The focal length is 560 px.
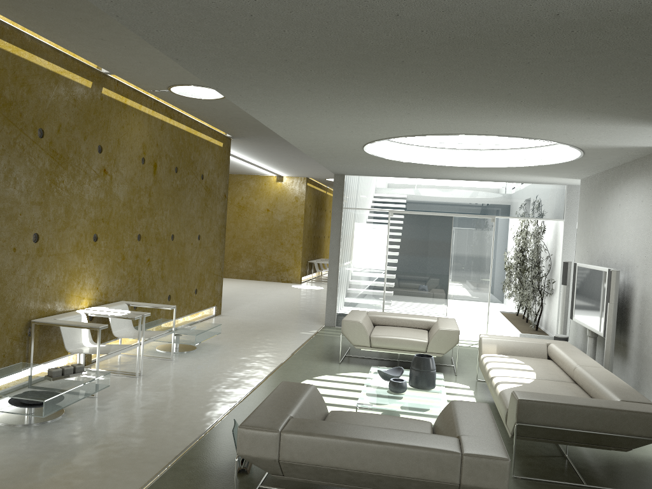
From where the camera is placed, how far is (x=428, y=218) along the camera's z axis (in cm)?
967

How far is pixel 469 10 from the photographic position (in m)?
2.49

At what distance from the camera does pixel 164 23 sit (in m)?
2.90

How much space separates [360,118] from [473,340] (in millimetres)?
5716

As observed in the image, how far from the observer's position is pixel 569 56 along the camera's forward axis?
119 inches

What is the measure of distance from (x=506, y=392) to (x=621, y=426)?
999 millimetres

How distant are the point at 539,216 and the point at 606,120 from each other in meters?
5.13

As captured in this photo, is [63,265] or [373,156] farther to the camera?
[373,156]

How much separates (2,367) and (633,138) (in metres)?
6.07

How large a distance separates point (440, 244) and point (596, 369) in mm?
4690

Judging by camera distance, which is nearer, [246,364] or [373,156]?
[246,364]

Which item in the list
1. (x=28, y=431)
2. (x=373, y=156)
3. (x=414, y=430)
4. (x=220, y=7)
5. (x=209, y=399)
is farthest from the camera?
(x=373, y=156)

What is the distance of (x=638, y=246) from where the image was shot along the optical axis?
605 cm

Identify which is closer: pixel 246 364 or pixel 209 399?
pixel 209 399

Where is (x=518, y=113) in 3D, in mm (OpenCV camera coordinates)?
(1510, -1026, 4427)

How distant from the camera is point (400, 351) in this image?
7.09m

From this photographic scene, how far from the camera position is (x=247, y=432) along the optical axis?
3.14 meters

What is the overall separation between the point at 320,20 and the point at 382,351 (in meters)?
5.09

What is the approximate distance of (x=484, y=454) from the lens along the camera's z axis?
295 centimetres

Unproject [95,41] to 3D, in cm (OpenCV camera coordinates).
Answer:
(-212, -187, 519)

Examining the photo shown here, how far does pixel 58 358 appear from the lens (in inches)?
232

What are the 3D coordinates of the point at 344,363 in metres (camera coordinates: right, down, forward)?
(0.24, 1.53, 7.29)

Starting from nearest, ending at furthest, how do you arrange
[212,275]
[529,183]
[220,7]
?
[220,7] → [529,183] → [212,275]
